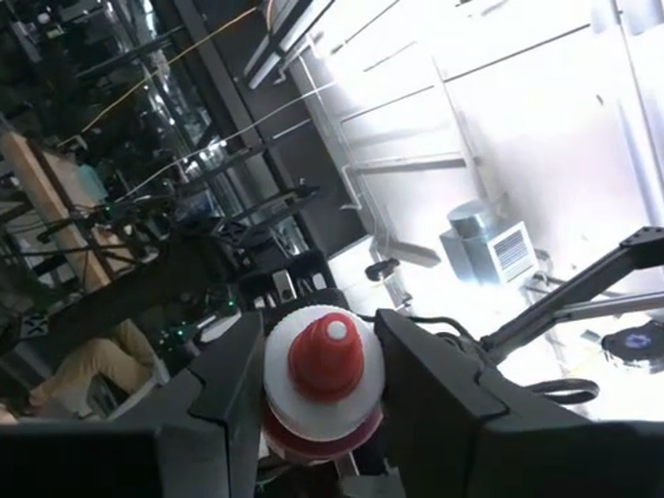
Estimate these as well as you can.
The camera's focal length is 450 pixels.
Please report the distance between the lens and the red cap. Answer in m. Roughly is fine. Just the number.
0.09
